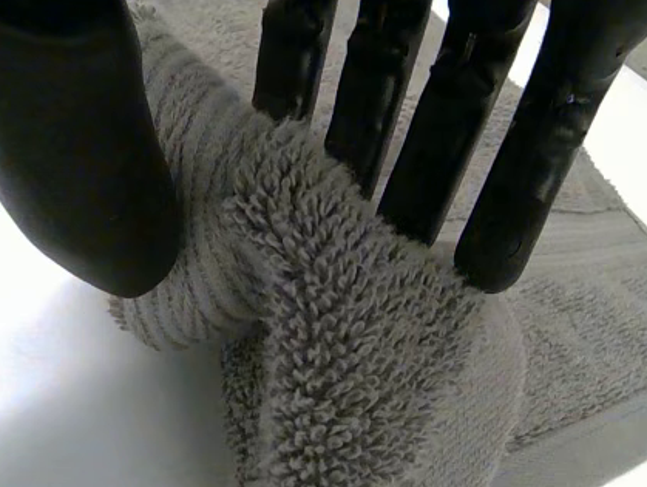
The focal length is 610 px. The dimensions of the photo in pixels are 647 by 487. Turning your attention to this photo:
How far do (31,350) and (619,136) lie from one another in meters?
0.400

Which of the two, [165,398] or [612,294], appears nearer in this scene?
[165,398]

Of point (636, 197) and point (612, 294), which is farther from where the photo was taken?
point (636, 197)

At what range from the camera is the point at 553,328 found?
210 mm

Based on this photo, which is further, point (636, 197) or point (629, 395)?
point (636, 197)

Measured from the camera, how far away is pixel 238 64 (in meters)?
0.250

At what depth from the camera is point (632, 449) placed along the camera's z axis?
0.609 feet

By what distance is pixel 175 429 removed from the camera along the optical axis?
0.431ft

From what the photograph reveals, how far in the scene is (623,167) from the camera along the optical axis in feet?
1.232

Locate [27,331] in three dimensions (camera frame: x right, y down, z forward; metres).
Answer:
(-0.067, 0.020, 0.133)

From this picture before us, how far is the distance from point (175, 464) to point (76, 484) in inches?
0.80

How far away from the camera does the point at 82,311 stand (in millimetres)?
141

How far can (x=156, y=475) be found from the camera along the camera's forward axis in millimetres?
124

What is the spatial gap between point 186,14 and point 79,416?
0.189 metres

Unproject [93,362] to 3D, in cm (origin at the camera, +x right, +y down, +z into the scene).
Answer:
(-5.2, 2.7, 13.4)

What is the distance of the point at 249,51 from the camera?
0.852 ft

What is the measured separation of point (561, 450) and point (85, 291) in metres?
0.138

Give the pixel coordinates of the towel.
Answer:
(355, 382)
